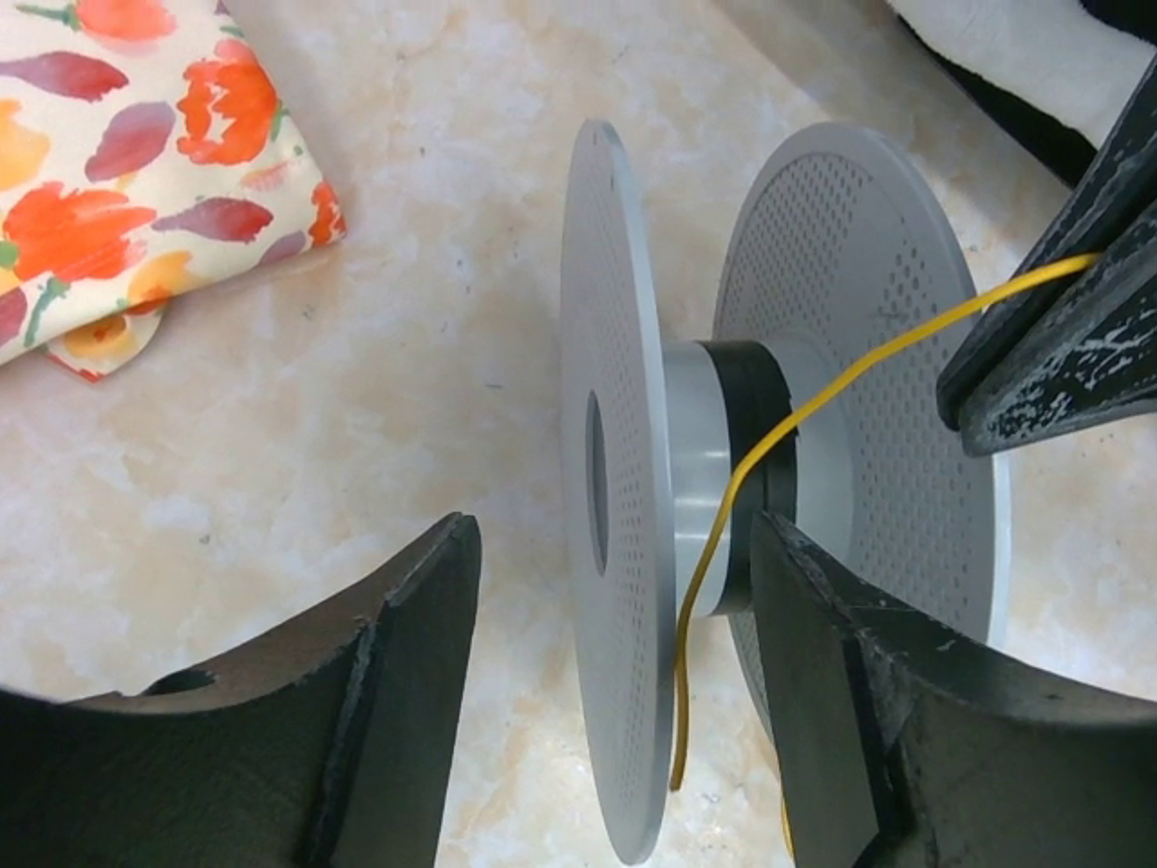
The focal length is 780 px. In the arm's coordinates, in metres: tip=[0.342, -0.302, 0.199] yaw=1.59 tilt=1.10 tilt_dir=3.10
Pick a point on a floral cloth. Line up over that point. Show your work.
Floral cloth: pixel (76, 172)
Going straight down, the gripper lands at: (614, 535)
Gap right in the picture ≈ -0.174 m
Gap up in the picture ≈ 0.131 m
Picture right, in the arm's axes = (cos(yaw), sin(yaw)) = (cos(1.59), sin(1.59)) = (-0.019, 1.000)
Picture up, in the arm's axes = (-sin(yaw), cos(yaw)) = (-1.000, -0.019)
Move = gap right * picture right + gap up * picture up = -0.174 * (-0.019, 1.000) + 0.131 * (-1.000, -0.019) = (-0.128, -0.176) m
Target = tip + move = (0.342, -0.302) + (-0.128, -0.176) = (0.214, -0.478) m
Distance to move = sqrt((-0.128)^2 + (-0.176)^2) = 0.218 m
Already lined up (within 0.02 m)? 0.218 >= 0.02, so no
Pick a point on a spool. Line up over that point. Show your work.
Spool: pixel (843, 263)
Going straight down, the gripper lands at: (614, 535)
Gap right in the picture ≈ 0.059 m
Gap up in the picture ≈ 0.070 m
Picture right, in the arm's axes = (cos(yaw), sin(yaw)) = (cos(1.59), sin(1.59)) = (-0.019, 1.000)
Picture up, in the arm's axes = (-sin(yaw), cos(yaw)) = (-1.000, -0.019)
Move = gap right * picture right + gap up * picture up = 0.059 * (-0.019, 1.000) + 0.070 * (-1.000, -0.019) = (-0.071, 0.058) m
Target = tip + move = (0.342, -0.302) + (-0.071, 0.058) = (0.271, -0.244) m
Distance to move = sqrt((-0.071)^2 + 0.058^2) = 0.092 m
Already lined up (within 0.02 m)? 0.092 >= 0.02, so no
